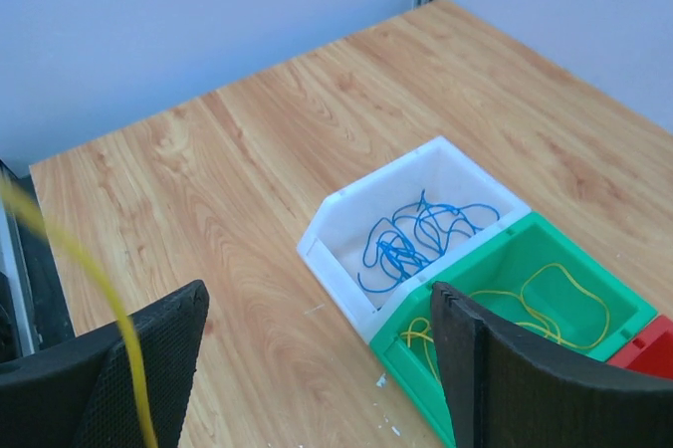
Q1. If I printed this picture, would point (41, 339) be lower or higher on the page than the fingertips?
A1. Point (41, 339) is lower in the picture.

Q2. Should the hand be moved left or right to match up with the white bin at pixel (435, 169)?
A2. I'd say right.

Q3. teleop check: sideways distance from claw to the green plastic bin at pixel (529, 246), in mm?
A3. 175mm right.

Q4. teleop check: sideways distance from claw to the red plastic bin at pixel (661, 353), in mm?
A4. Estimate: 249mm right.

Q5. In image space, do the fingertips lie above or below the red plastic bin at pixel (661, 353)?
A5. The fingertips appear above the red plastic bin at pixel (661, 353) in the camera image.

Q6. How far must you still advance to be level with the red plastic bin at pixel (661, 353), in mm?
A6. It's 57mm.

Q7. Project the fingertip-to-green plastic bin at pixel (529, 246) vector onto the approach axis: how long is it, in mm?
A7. 156mm or so.

